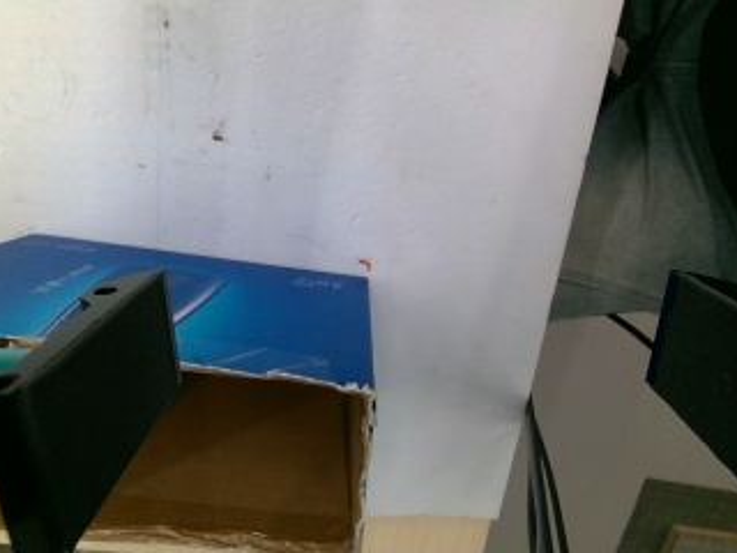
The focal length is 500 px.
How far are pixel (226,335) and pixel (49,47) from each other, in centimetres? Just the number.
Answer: 24.1
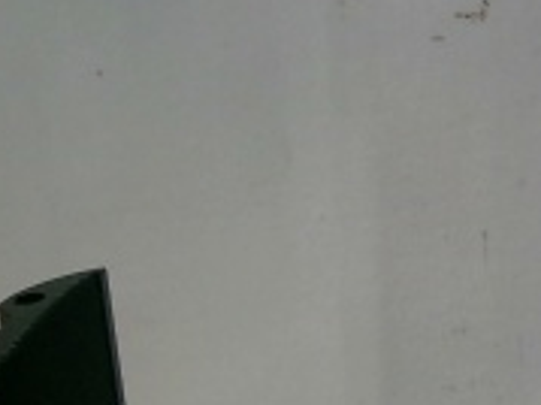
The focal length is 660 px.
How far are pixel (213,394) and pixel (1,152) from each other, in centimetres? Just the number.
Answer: 13.5
